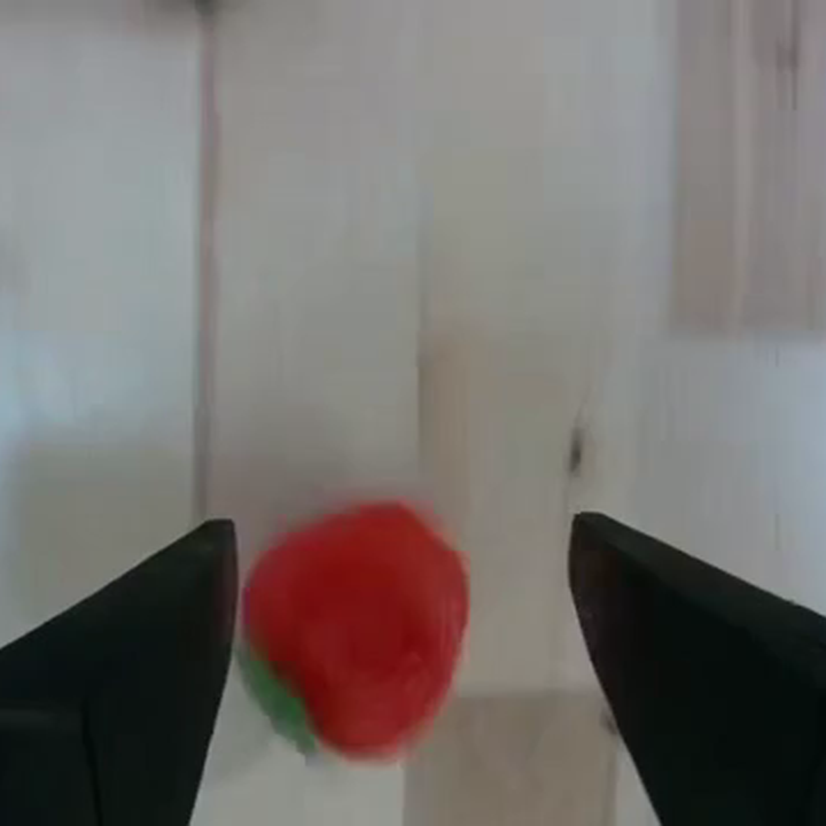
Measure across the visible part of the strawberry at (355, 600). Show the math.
Real size ~ 4.5 cm
Edge pixels: (355, 505), (355, 758)
Size in pixels = 758 - 505 = 253 px
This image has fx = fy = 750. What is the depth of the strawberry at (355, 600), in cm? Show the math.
Distance from the camera = focal length * real size / size in pixels = 750 * 4.5 / 253 = 13.3 cm
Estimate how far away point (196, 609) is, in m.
0.084
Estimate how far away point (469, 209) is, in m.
0.146
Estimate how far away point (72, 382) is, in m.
0.140
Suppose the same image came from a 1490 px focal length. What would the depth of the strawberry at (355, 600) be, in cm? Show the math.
Distance from the camera = focal length * real size / size in pixels = 1490 * 4.5 / 253 = 26.5 cm
